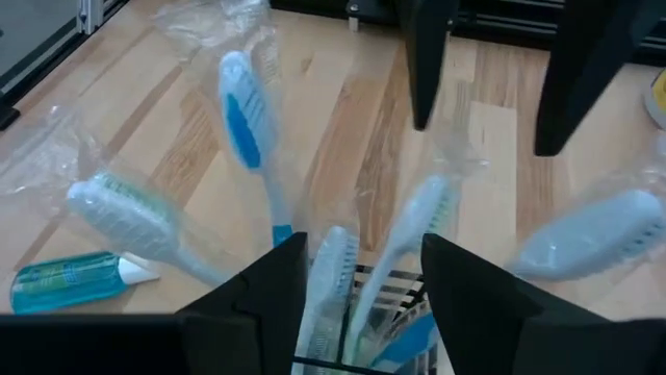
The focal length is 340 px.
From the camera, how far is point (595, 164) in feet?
0.976

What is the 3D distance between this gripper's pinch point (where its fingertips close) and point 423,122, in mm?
47

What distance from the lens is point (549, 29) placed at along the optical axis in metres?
0.375

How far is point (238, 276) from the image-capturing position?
0.246 ft

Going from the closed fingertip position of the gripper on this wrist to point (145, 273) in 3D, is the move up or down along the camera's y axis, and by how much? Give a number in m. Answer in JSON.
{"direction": "down", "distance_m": 0.041}

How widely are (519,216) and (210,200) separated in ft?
0.835

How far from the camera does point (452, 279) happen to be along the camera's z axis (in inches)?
3.23

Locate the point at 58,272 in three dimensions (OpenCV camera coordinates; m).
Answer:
(-0.189, 0.057, 0.230)

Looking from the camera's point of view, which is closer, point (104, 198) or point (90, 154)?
point (104, 198)

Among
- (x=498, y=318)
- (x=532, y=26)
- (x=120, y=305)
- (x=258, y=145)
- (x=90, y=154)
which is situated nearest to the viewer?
(x=498, y=318)

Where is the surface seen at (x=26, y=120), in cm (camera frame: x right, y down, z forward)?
(-30.8, -6.9, 33.6)

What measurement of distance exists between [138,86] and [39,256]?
0.192 m

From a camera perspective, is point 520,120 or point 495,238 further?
point 520,120

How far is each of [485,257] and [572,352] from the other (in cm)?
22.4

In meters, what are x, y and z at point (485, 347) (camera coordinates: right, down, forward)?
(0.031, 0.032, 0.069)

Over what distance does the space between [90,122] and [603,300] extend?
0.467 m

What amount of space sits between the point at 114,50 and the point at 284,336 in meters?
0.448

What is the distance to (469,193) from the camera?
0.930ft

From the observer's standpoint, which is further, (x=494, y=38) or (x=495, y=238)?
(x=494, y=38)

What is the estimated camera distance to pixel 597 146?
308 mm

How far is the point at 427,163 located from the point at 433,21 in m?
0.203

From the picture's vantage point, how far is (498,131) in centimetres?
32.0

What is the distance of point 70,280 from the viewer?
0.749 ft

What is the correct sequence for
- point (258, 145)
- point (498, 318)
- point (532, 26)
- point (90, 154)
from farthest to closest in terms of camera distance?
point (532, 26) → point (90, 154) → point (258, 145) → point (498, 318)

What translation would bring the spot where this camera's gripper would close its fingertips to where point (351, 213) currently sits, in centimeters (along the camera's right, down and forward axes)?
(0.4, 0.1, 16.6)

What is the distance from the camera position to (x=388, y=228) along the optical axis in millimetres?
268

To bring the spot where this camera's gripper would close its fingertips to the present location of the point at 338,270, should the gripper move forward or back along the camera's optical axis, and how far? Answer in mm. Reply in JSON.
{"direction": "forward", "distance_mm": 22}
